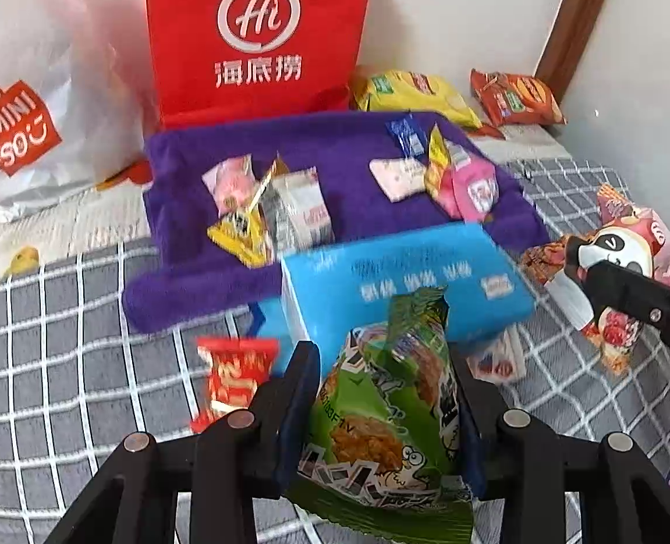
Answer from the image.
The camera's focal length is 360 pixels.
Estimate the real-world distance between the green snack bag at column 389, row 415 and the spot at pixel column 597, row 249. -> 12 cm
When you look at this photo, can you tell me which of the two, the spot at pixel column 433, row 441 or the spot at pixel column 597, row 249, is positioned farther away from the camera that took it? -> the spot at pixel column 597, row 249
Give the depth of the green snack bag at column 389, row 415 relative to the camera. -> 8 cm
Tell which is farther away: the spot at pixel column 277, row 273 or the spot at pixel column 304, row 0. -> the spot at pixel column 304, row 0
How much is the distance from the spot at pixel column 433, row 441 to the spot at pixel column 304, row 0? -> 38 cm
